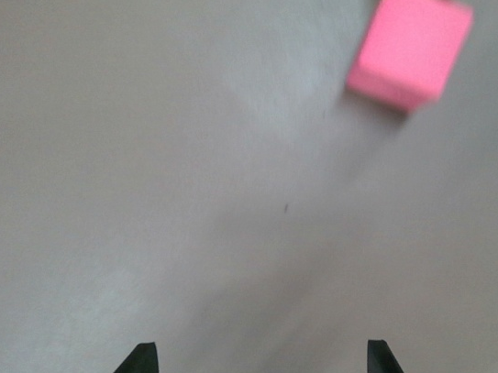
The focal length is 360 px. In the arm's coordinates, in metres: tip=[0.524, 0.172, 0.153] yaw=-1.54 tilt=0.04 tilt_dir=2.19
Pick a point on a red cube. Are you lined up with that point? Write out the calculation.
Red cube: at (411, 50)
Going straight down, the gripper lands at: (278, 259)
Offset right in the picture ≈ 0.096 m
Offset up in the picture ≈ 0.161 m
Picture right, in the arm's axes = (cos(yaw), sin(yaw)) = (cos(-1.54), sin(-1.54)) = (0.031, -1.000)
Picture up, in the arm's axes = (-sin(yaw), cos(yaw)) = (1.000, 0.031)
Move = offset right × picture right + offset up × picture up = 0.096 × (0.031, -1.000) + 0.161 × (1.000, 0.031) = (0.164, -0.091) m
Target = tip + move = (0.524, 0.172) + (0.164, -0.091) = (0.688, 0.081) m
Length of the move = √(0.164² + (-0.091)²) = 0.188 m
Lined up (within 0.02 m)? 0.188 ≥ 0.02, so no
